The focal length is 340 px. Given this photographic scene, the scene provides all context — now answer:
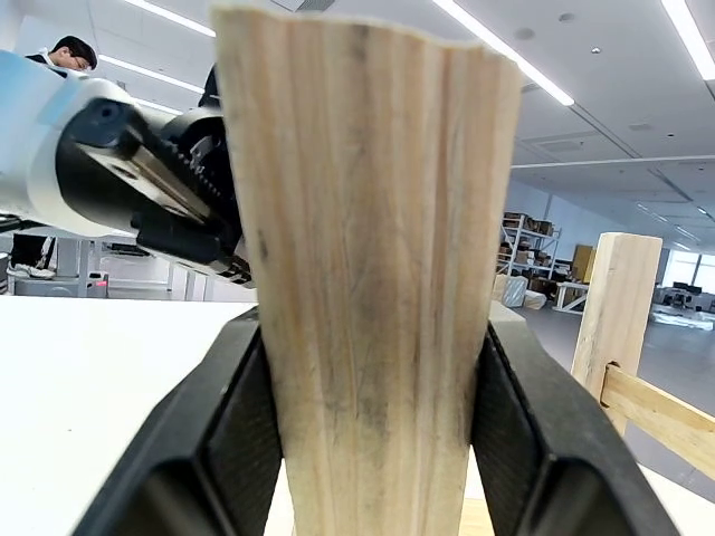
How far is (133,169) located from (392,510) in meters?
0.111

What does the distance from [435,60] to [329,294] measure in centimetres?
4.3

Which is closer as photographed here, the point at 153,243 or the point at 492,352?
the point at 492,352

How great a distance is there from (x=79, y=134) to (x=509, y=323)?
0.117m

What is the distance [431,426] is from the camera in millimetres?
72

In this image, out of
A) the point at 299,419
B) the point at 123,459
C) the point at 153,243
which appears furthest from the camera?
the point at 153,243

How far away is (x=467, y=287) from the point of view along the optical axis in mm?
64

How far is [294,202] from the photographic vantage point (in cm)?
5.9

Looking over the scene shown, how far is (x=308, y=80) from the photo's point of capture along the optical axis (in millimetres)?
55

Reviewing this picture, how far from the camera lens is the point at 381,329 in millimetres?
65

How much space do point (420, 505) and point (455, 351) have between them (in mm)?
42

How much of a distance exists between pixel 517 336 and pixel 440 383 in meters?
0.018

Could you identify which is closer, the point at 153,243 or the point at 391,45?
the point at 391,45

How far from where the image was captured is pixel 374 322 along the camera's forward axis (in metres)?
0.064

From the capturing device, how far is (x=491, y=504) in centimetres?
6.6

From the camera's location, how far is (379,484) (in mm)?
77

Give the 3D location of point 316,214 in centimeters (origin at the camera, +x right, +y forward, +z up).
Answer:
(-1.0, 6.0, 1.2)

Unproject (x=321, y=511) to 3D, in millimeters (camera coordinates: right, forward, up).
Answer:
(-12, 82, -55)

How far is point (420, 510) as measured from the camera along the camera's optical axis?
8.2 centimetres

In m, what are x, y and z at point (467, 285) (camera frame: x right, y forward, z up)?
(0.018, 0.063, 0.000)

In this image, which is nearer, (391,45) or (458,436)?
(391,45)

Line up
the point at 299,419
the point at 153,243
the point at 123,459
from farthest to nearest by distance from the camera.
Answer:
the point at 153,243 → the point at 299,419 → the point at 123,459

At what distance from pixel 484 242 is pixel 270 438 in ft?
0.195
